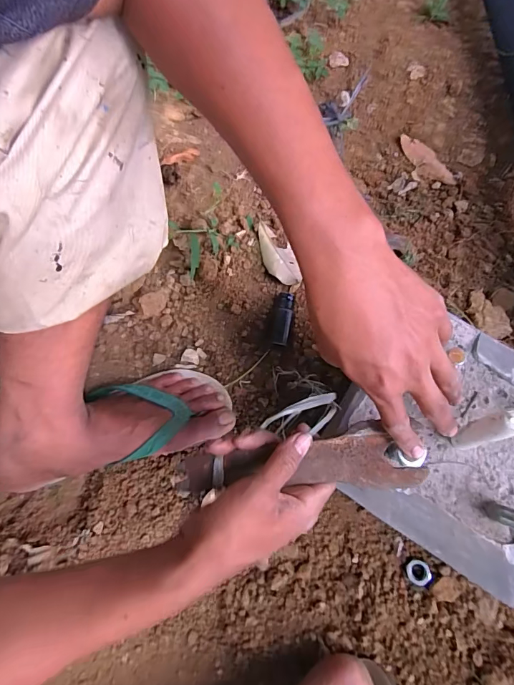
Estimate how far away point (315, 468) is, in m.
0.339
